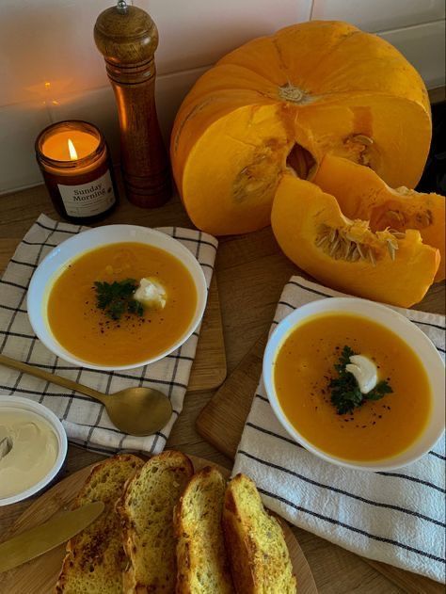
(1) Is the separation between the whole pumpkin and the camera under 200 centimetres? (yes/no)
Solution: Yes.
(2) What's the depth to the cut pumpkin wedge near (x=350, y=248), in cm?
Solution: 85.7 centimetres.
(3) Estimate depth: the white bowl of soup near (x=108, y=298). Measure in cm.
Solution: 85.7 centimetres.
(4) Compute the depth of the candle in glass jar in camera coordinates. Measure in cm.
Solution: 88.4 centimetres.
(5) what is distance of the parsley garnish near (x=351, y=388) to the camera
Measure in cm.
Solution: 81.5 centimetres.
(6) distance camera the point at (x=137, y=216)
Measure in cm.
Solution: 97.1 centimetres.
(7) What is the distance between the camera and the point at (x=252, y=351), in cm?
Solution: 88.4 centimetres.
